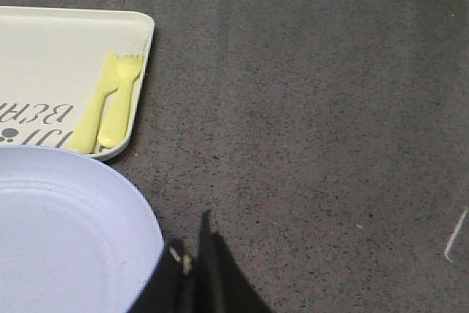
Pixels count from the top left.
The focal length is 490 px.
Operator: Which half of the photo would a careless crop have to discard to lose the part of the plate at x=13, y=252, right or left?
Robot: left
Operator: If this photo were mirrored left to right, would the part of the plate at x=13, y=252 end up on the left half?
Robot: no
